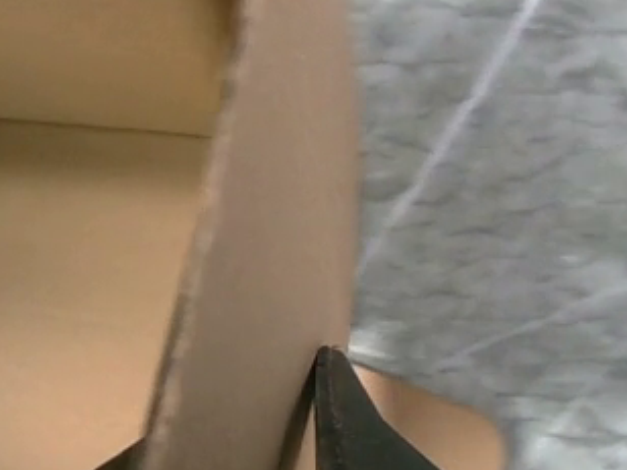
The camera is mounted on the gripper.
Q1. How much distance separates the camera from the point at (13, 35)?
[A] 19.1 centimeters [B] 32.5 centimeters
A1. A

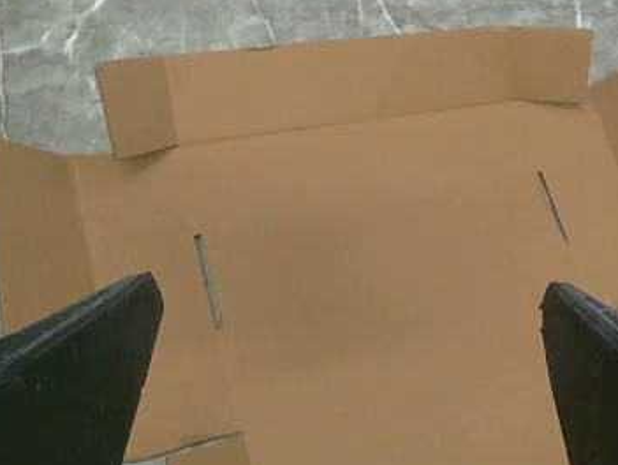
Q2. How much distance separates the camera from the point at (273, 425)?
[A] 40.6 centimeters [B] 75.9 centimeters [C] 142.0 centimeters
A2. A

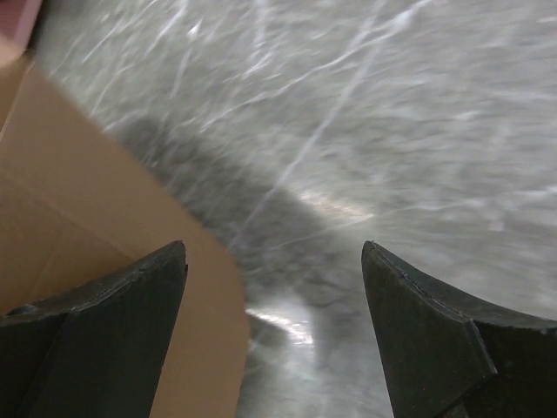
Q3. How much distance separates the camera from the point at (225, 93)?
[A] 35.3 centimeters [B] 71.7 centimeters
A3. A

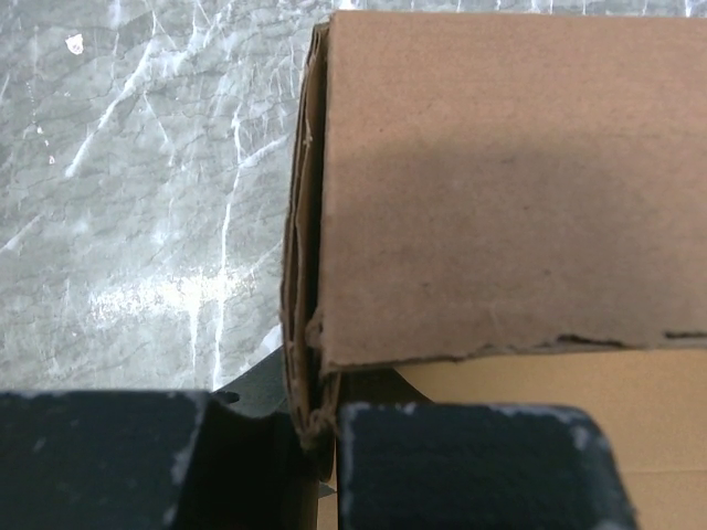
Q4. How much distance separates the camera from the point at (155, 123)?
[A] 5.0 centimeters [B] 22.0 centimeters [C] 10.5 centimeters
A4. B

